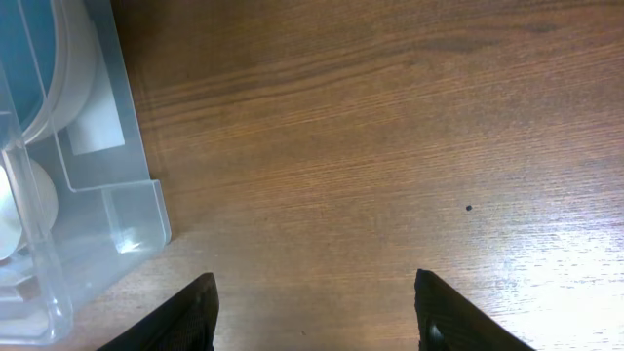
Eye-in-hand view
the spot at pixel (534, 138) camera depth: 0.24 m.
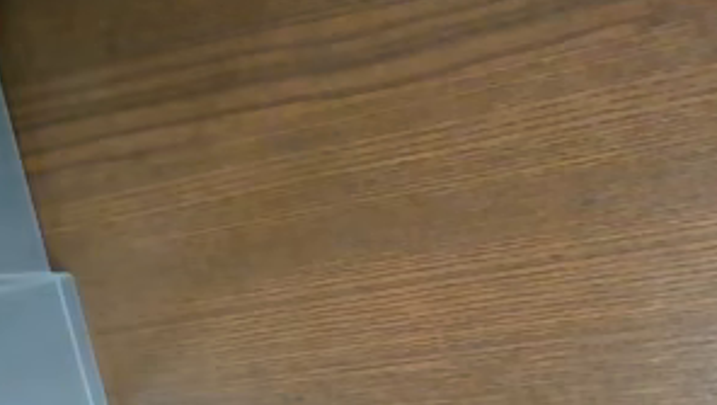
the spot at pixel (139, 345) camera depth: 0.32 m.
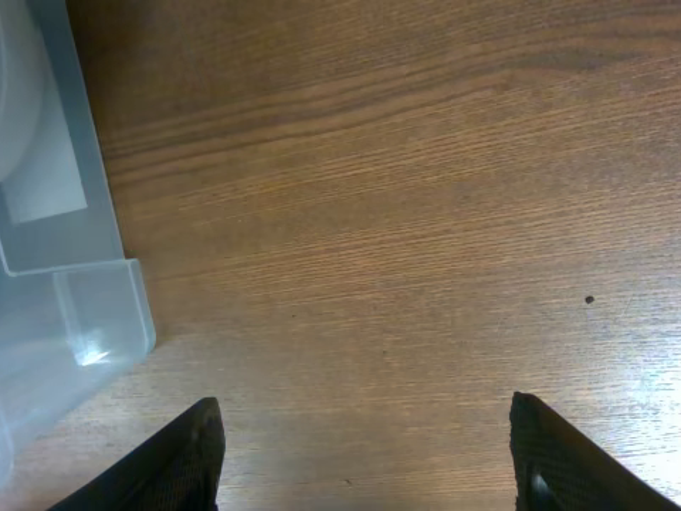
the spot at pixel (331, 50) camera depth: 0.27 m.
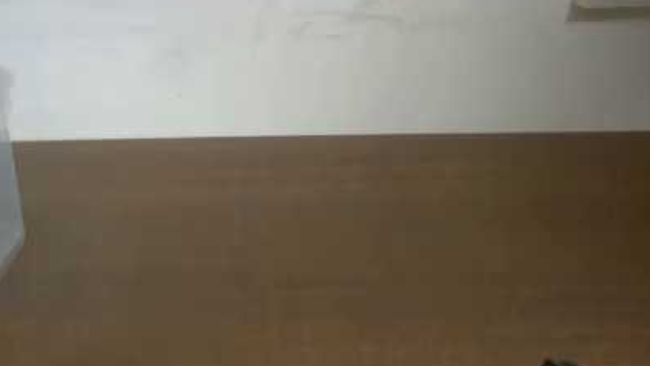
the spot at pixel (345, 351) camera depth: 0.33 m.
